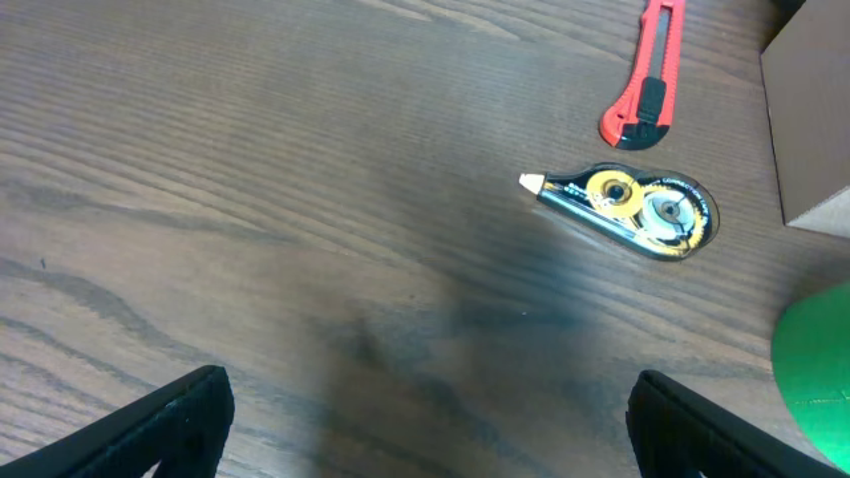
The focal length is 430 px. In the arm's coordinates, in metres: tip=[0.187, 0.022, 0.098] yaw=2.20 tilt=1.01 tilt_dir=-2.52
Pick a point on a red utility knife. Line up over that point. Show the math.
Red utility knife: at (635, 121)
Going straight down, the gripper lands at: (422, 449)
Offset right in the image ≈ 0.134 m
Offset up in the image ≈ 0.189 m
Image right, in the arm's axes = (cos(yaw), sin(yaw)) = (cos(2.20), sin(2.20)) = (-0.589, 0.808)
Image up, in the arm's axes = (-sin(yaw), cos(yaw)) = (-0.808, -0.589)
Move = offset right * image right + offset up * image up = 0.134 * (-0.589, 0.808) + 0.189 * (-0.808, -0.589) = (-0.232, -0.003) m
Target = tip + move = (0.187, 0.022) + (-0.232, -0.003) = (-0.045, 0.019) m
Distance to move = sqrt((-0.232)^2 + (-0.003)^2) = 0.232 m
Lined up before moving (within 0.02 m)? 0.232 >= 0.02, so no
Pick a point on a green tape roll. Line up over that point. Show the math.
Green tape roll: at (813, 331)
Going straight down, the gripper lands at: (422, 449)
Offset right in the image ≈ 0.175 m
Offset up in the image ≈ 0.046 m
Image right, in the arm's axes = (cos(yaw), sin(yaw)) = (cos(2.20), sin(2.20)) = (-0.589, 0.808)
Image up, in the arm's axes = (-sin(yaw), cos(yaw)) = (-0.808, -0.589)
Move = offset right * image right + offset up * image up = 0.175 * (-0.589, 0.808) + 0.046 * (-0.808, -0.589) = (-0.140, 0.114) m
Target = tip + move = (0.187, 0.022) + (-0.140, 0.114) = (0.047, 0.136) m
Distance to move = sqrt((-0.140)^2 + 0.114^2) = 0.181 m
Lined up before moving (within 0.02 m)? 0.181 >= 0.02, so no
